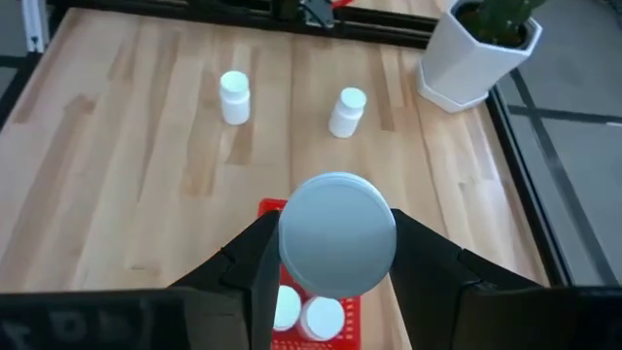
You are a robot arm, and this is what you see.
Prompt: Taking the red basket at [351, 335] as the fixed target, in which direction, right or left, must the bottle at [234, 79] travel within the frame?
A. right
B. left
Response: A.

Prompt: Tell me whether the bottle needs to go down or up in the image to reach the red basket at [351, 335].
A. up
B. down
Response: B.

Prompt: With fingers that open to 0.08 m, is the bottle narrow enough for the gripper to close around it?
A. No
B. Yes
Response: B.

